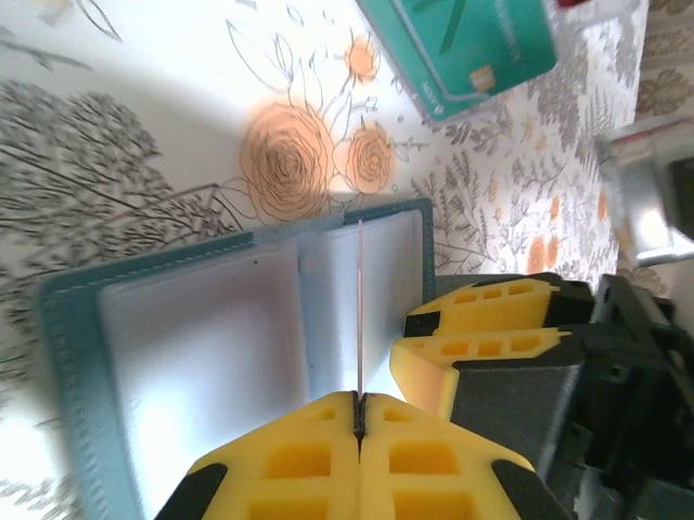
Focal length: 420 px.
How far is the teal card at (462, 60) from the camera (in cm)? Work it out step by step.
Real size ≈ 6.6 cm
Opposite edges: (393, 60), (555, 60)
Size in the image = 555 - 393 = 162 px
Depth = focal length · real size / size in the image = 420 · 6.6 / 162 = 17.1 cm
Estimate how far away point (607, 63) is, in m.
0.433
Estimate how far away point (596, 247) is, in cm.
49.3
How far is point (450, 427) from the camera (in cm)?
7.3
